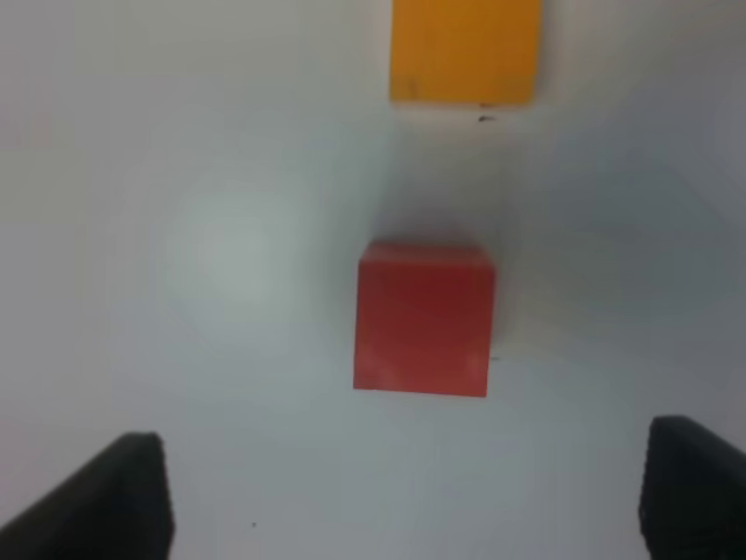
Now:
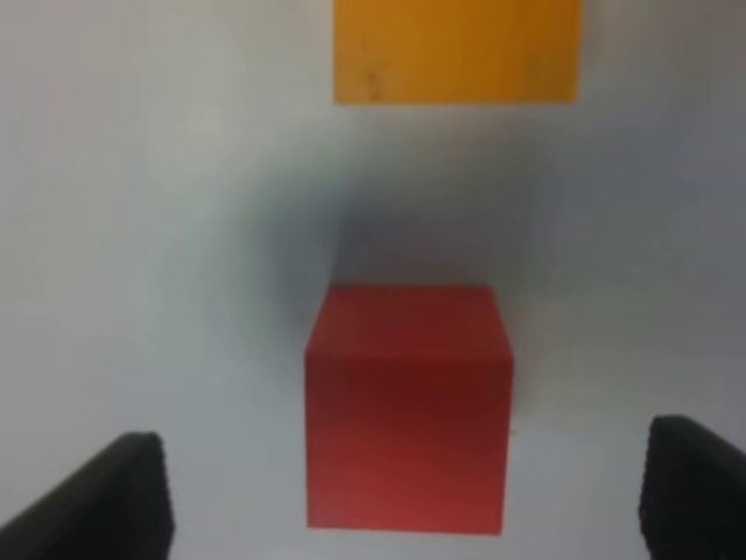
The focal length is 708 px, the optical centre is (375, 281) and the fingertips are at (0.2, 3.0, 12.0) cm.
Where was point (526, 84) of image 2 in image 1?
[502, 90]
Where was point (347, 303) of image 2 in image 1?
[384, 250]
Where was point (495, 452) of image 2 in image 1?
[482, 336]
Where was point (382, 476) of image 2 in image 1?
[407, 349]
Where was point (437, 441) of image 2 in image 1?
[444, 325]
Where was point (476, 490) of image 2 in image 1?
[468, 362]
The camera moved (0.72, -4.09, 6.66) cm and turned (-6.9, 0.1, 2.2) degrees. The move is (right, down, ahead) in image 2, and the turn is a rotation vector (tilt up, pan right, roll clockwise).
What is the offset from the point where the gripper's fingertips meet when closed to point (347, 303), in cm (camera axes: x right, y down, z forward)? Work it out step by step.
Same point in image 1: (384, 250)
Lens distortion: small
With the camera's turn undone = (384, 250) rotated by (6.9, -0.1, -2.2) degrees = (380, 163)
Shift in y = 163 - 303 = -140 px
Pixels from centre = 163 - 281 = -118 px
Depth = (focal length * move down - pixels from centre * move ahead) / shift = (708 * (-4.09) - (-118) * 6.66) / (-140) = (-2895.72 - (-785.88)) / (-140) = -2109.84 / (-140) = 15.1 cm
Right of the camera = (x - centre x) * depth / focal length = (347 - 375) * 15.1 / 708 = -0.6 cm
Down from the camera = (y - centre y) * depth / focal length = (303 - 281) * 15.1 / 708 = 0.5 cm
From the fingertips = (right, down, depth) - fingertips = (-0.6, 0.5, 15.1) - (0.2, 3.0, 12.0) = (-0.8, -2.5, 3.1) cm
Would the fingertips close on that exact spot? no
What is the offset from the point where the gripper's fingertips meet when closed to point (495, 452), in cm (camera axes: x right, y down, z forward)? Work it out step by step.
Same point in image 1: (482, 336)
Lens distortion: small
With the camera's turn undone = (482, 336) rotated by (6.9, -0.1, -2.2) degrees = (481, 247)
Shift in y = 247 - 452 = -205 px
Pixels from centre = 247 - 281 = -34 px
Depth = (focal length * move down - pixels from centre * move ahead) / shift = (708 * (-4.09) - (-34) * 6.66) / (-205) = (-2895.72 - (-226.44)) / (-205) = -2669.28 / (-205) = 13.0 cm
Right of the camera = (x - centre x) * depth / focal length = (495 - 375) * 13.0 / 708 = 2.2 cm
Down from the camera = (y - centre y) * depth / focal length = (452 - 281) * 13.0 / 708 = 3.1 cm
From the fingertips = (right, down, depth) - fingertips = (2.2, 3.1, 13.0) - (0.2, 3.0, 12.0) = (2.0, 0.1, 1.0) cm
Would the fingertips close on that exact spot? maybe
